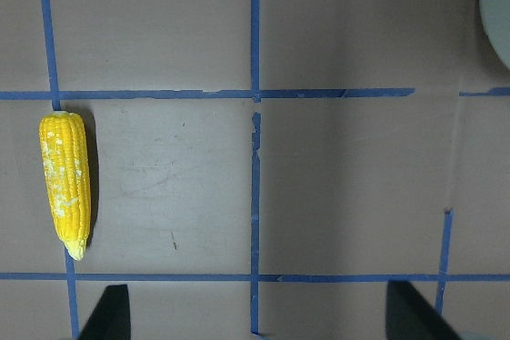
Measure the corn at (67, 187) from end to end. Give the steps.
True span ≈ 18.3 cm
Edges: (59, 111), (76, 259)
Span in the image = √((76 - 59)² + (259 - 111)²) = 149 px
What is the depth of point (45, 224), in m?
0.53
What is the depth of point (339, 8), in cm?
46.8
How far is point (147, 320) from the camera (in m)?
0.56
